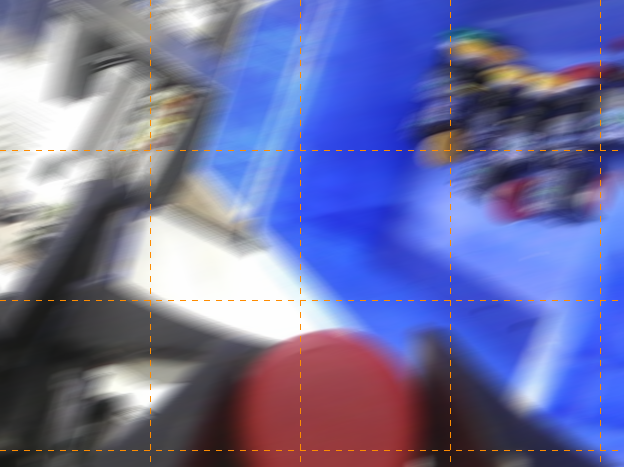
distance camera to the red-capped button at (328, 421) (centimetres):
10
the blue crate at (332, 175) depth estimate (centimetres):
60
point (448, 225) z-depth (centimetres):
54
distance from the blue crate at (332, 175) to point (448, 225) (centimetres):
14
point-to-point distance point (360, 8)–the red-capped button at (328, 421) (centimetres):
54
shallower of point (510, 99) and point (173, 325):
point (173, 325)
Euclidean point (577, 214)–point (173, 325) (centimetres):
33
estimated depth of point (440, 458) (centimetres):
10
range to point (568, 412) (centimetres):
22
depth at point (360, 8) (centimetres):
56
